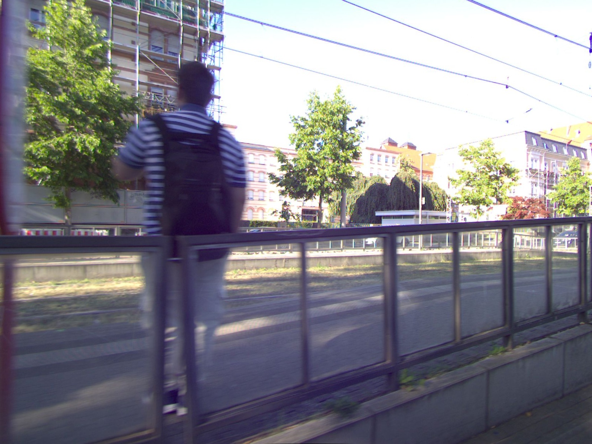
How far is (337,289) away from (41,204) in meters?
20.1

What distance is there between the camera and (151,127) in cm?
166

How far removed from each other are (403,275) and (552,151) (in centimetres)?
7431

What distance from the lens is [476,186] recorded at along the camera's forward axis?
34803mm

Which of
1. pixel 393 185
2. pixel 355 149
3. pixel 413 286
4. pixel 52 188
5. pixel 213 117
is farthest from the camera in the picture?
pixel 393 185

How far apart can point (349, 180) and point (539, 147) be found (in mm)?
54175

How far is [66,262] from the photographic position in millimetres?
8809

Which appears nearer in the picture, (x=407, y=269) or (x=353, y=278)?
(x=353, y=278)

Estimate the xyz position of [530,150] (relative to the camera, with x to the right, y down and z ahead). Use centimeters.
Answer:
(4085, -1199, 6189)

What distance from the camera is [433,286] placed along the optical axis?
15.3ft

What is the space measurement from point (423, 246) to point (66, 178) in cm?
1836

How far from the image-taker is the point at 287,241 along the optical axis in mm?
1818

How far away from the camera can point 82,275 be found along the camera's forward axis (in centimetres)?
893

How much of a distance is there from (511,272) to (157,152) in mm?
2683

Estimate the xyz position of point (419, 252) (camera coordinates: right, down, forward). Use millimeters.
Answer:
(4955, 1190, 14373)

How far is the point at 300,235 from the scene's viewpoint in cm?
185

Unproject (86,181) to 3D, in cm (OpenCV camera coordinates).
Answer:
(-1122, -208, 2011)

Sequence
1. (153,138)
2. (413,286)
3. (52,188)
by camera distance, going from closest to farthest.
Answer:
(153,138)
(413,286)
(52,188)

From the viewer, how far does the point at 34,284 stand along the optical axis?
7.68 m

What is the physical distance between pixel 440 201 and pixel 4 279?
49.4 meters

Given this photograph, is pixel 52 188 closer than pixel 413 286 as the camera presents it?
No

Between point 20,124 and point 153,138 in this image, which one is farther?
point 20,124

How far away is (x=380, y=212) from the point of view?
47.2m
